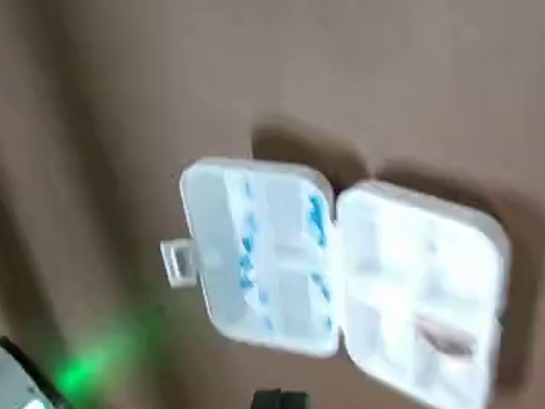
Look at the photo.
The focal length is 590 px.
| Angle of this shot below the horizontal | 38 degrees |
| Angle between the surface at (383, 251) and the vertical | 83 degrees |
